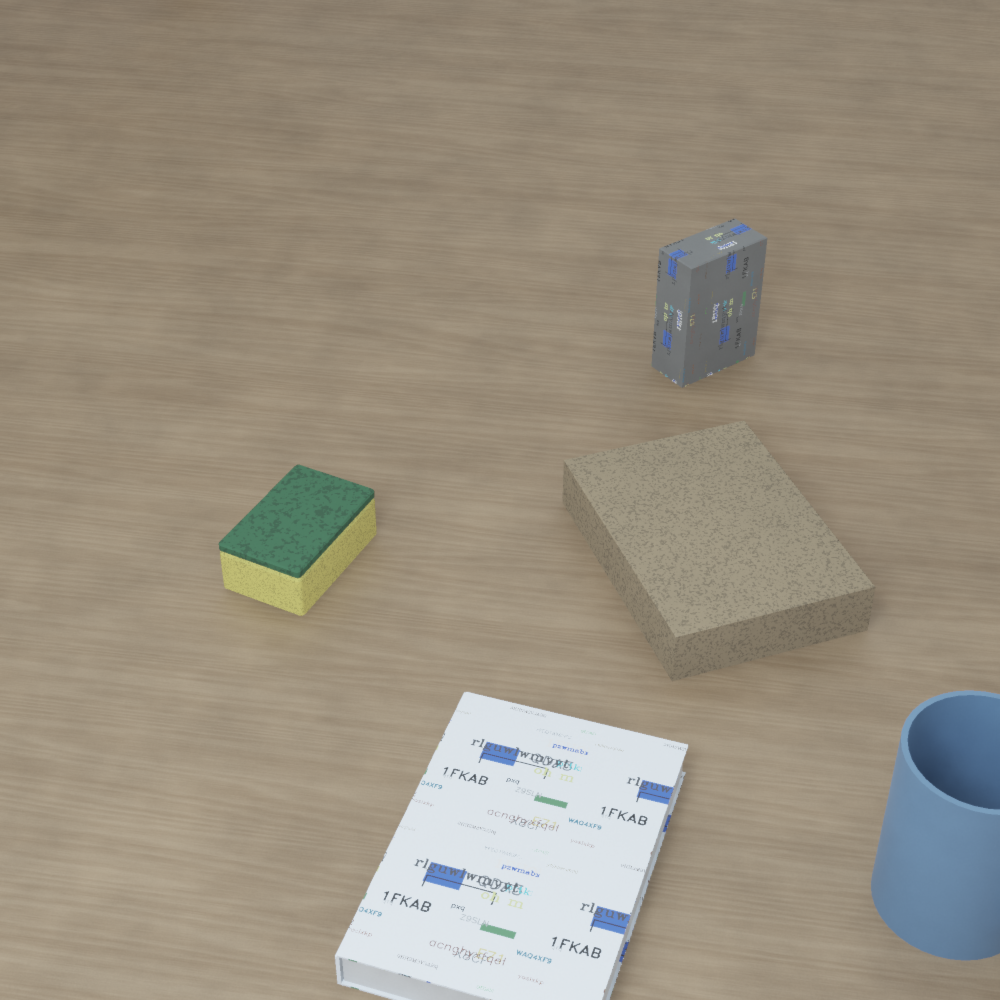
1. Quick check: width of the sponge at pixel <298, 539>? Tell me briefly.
Close to 0.063 metres.
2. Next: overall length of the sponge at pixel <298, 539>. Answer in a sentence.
My estimate is 0.093 metres.
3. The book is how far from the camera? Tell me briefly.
Around 0.846 metres.
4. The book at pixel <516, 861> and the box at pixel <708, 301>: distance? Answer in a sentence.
It's about 0.457 metres.
